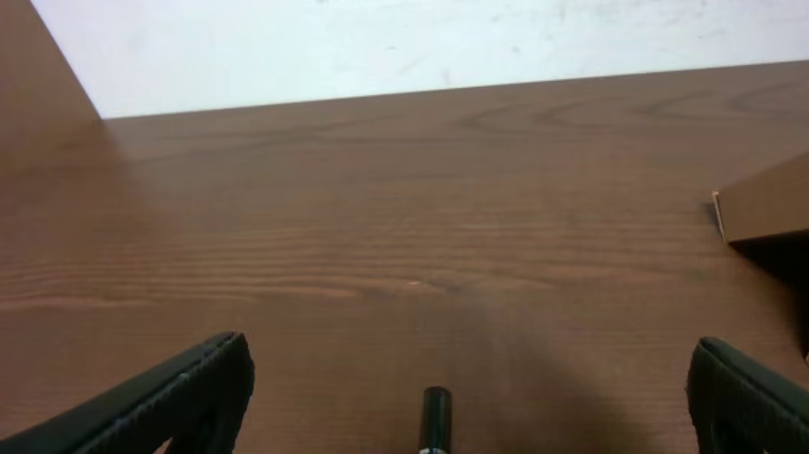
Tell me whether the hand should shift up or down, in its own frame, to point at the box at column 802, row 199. down
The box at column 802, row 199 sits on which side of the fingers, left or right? right
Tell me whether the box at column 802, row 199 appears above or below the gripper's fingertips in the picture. above
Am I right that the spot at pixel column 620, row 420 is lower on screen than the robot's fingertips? yes
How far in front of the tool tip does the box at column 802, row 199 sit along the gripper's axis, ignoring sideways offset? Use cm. 14.6
